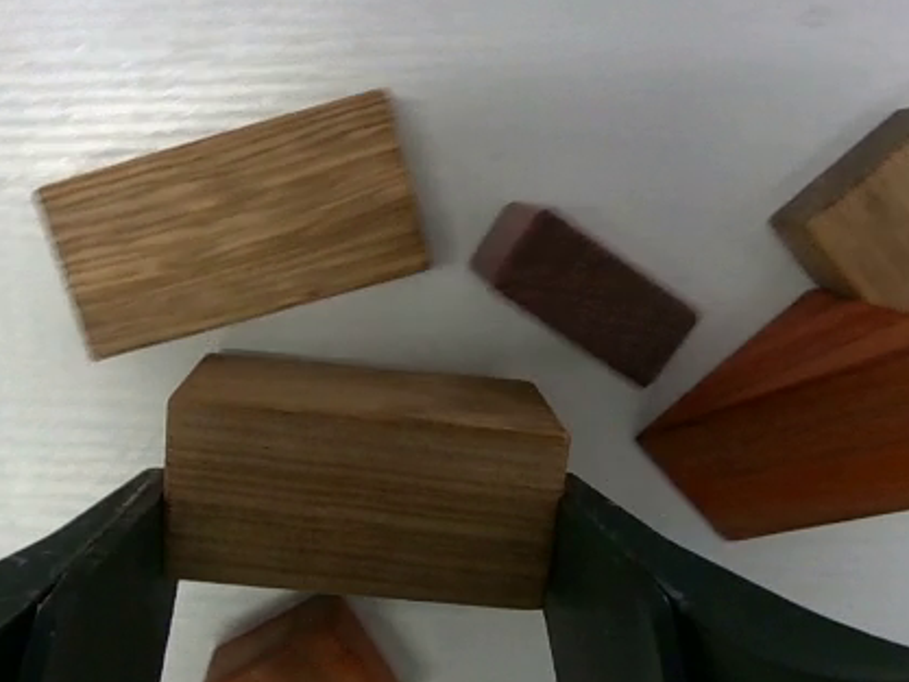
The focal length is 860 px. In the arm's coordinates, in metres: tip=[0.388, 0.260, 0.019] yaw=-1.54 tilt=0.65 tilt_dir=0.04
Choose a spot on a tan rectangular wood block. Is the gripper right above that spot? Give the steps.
Tan rectangular wood block: pixel (365, 465)
Where the gripper would land: (356, 491)
Gap right in the image ≈ 0.001 m
Gap up in the image ≈ 0.012 m
Image right, in the arm's axes = (cos(yaw), sin(yaw)) = (cos(-1.54), sin(-1.54)) = (0.031, -1.000)
Image up, in the arm's axes = (-sin(yaw), cos(yaw)) = (1.000, 0.031)
Move = gap right × image right + gap up × image up = 0.001 × (0.031, -1.000) + 0.012 × (1.000, 0.031) = (0.012, -0.001) m
New position = tip + move = (0.388, 0.260) + (0.012, -0.001) = (0.400, 0.259) m
Length of the move = √(0.012² + (-0.001)²) = 0.012 m
Lined up (within 0.02 m)? 0.012 < 0.02, so yes
